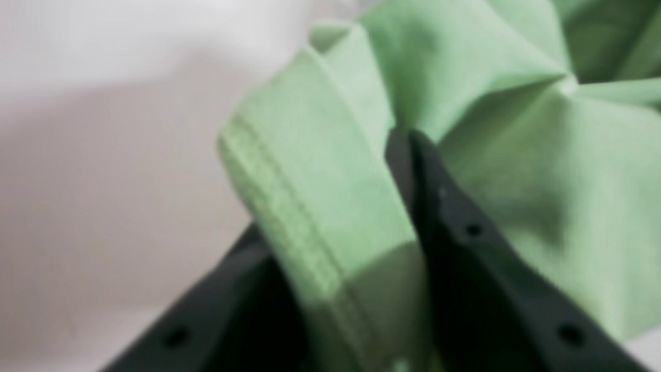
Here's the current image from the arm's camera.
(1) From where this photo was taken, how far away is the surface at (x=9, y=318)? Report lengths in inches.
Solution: 9.3
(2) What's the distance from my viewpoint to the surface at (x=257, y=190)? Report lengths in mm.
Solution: 79
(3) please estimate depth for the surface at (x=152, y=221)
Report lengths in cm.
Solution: 21.3
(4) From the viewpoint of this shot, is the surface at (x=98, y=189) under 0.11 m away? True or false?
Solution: false
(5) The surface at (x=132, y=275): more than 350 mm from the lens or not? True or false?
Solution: false
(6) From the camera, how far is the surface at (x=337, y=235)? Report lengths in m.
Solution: 0.083
